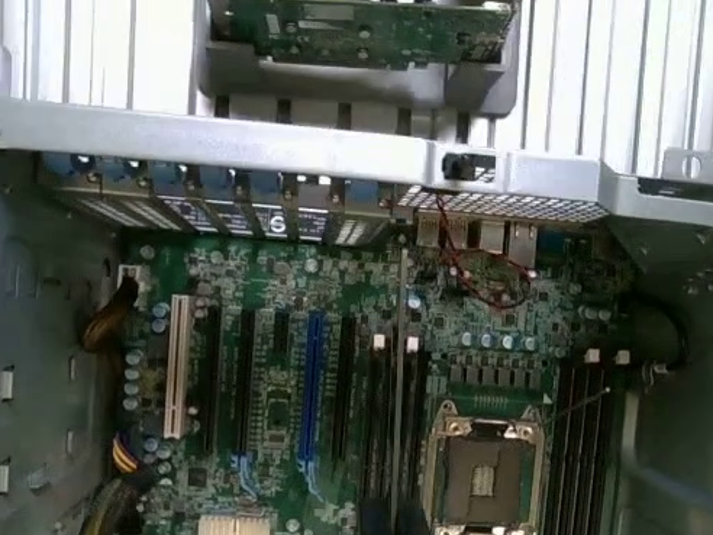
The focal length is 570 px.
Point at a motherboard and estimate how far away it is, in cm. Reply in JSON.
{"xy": [281, 360], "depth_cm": 35.7}
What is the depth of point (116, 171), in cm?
22.9
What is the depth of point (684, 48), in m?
0.386
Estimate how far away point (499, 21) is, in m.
0.297
